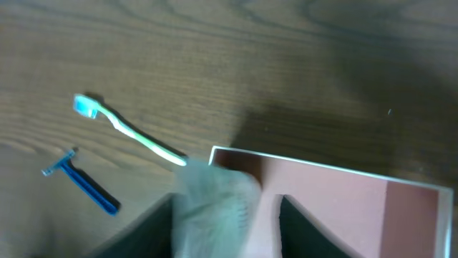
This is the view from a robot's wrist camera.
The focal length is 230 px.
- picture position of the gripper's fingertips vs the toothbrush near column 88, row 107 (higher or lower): lower
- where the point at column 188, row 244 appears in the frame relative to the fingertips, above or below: below
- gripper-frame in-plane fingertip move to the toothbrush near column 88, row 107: left by 19.3 cm, down by 3.5 cm
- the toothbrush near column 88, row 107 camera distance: 31.9 cm
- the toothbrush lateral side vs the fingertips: left
